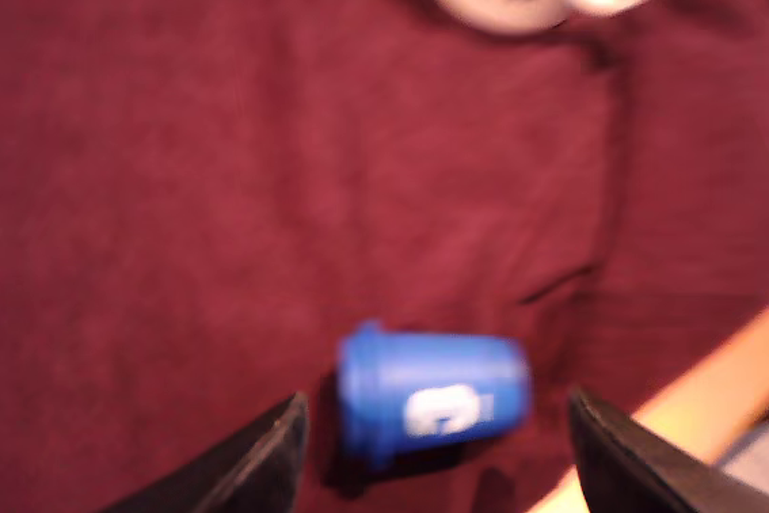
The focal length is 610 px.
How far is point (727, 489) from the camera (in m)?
0.084
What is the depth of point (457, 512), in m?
0.159
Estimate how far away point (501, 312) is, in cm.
19.1
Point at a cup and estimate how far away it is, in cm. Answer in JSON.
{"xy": [414, 391], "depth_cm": 14.2}
